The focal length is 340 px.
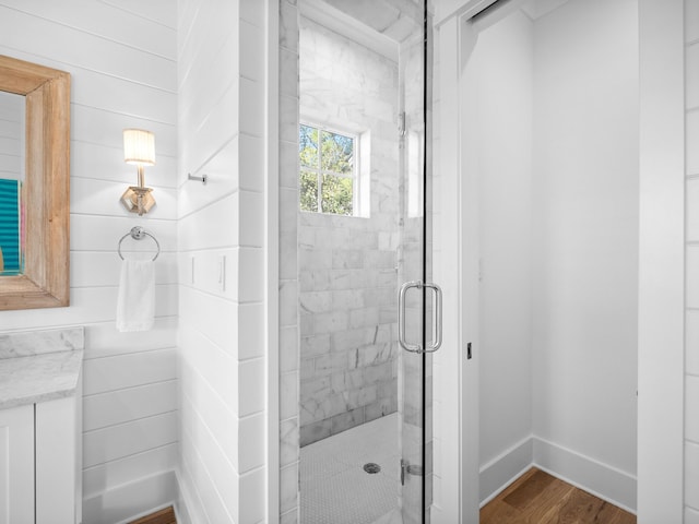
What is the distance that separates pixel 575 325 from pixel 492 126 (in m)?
1.21

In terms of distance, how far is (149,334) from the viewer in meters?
1.62

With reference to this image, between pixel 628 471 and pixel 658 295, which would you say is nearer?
pixel 658 295

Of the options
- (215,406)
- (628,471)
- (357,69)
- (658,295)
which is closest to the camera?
(658,295)

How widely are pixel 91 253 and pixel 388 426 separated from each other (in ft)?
5.81

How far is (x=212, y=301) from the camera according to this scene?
111 cm

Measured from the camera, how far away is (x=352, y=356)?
243 cm

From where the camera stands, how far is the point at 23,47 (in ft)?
4.44

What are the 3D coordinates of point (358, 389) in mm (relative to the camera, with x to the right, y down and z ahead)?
(66, 905, 2432)

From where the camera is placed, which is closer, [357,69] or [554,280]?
[554,280]

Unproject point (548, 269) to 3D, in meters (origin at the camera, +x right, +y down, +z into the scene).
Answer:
(1.19, 0.04, 2.04)

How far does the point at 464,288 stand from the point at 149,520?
1.76m

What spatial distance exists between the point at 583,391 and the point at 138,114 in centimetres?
269

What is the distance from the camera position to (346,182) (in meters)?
2.52

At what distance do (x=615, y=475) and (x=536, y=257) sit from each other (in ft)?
3.92

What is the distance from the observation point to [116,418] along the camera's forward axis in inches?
60.7

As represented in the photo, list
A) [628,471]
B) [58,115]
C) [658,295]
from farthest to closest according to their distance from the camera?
[628,471] > [58,115] > [658,295]

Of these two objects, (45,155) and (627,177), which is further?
(627,177)

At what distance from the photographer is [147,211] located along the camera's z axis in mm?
1585

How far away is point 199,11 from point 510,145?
5.40ft

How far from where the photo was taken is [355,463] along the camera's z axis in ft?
5.92

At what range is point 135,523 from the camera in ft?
5.05

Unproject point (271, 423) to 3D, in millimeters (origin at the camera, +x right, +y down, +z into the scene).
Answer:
(-212, 436, 927)
